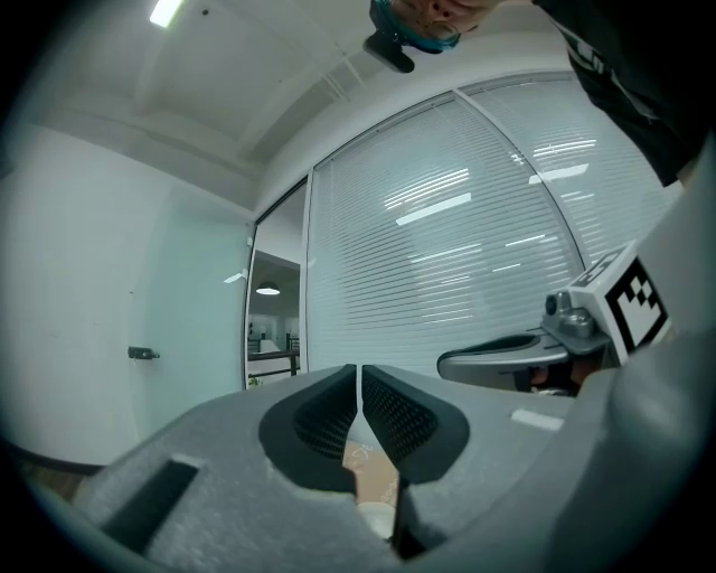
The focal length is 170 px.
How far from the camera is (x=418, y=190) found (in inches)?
24.94

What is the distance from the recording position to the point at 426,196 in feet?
1.999

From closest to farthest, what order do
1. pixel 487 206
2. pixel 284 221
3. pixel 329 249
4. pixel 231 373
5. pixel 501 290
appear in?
pixel 501 290 < pixel 487 206 < pixel 329 249 < pixel 231 373 < pixel 284 221

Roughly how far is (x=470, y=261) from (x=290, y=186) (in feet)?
4.841

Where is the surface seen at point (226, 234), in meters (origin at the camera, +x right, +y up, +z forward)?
(-1.286, 0.491, 1.378)

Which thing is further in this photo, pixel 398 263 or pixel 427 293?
pixel 398 263

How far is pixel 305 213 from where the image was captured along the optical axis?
1.030 meters

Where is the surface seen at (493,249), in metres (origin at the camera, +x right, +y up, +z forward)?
(0.430, 0.112, 0.444)

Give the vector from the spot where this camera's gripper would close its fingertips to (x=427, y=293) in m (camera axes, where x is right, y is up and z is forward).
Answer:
(0.229, 0.022, 0.435)

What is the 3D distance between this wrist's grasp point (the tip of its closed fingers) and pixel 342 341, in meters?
0.616

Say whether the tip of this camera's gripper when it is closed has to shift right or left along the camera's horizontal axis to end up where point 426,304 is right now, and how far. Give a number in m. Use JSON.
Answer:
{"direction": "right", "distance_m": 0.224}

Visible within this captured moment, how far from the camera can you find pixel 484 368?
9.2cm

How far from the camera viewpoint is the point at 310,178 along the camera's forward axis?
1.134 m

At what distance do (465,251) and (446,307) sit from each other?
19.6 cm

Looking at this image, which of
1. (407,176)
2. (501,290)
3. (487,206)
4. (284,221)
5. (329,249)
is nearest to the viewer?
(501,290)

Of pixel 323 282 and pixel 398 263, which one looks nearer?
pixel 398 263

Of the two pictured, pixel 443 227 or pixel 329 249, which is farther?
pixel 329 249

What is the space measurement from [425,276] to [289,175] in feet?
5.249

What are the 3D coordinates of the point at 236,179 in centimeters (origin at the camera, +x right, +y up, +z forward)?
(-154.3, 133.9, 167.5)

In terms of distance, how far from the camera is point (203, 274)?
45.56 inches

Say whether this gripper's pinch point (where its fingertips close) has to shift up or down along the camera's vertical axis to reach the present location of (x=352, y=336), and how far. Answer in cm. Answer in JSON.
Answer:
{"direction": "down", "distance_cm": 15.9}

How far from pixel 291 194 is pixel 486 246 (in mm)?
1514

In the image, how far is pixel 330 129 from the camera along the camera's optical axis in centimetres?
119.6

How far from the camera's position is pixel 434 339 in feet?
1.647

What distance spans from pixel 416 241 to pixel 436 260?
109mm

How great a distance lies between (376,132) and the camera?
866 mm

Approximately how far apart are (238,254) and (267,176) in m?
1.215
